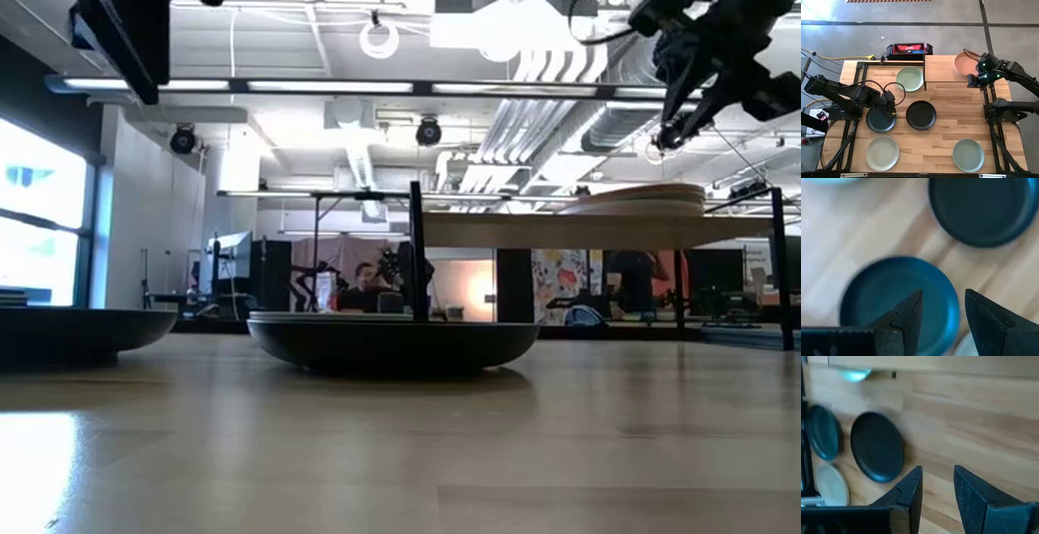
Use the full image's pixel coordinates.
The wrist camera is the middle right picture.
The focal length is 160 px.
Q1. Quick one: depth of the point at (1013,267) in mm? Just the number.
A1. 294

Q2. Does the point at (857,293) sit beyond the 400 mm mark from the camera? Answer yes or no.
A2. no

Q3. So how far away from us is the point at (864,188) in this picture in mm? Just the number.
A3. 289

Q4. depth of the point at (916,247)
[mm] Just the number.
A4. 292

